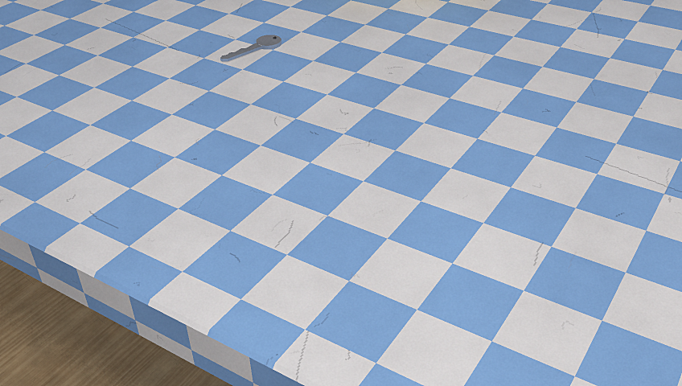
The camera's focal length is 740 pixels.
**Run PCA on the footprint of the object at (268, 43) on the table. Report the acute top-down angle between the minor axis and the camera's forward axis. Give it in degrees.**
49

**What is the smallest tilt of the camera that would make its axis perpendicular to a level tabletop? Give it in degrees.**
53

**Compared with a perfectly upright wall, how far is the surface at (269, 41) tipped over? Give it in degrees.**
88

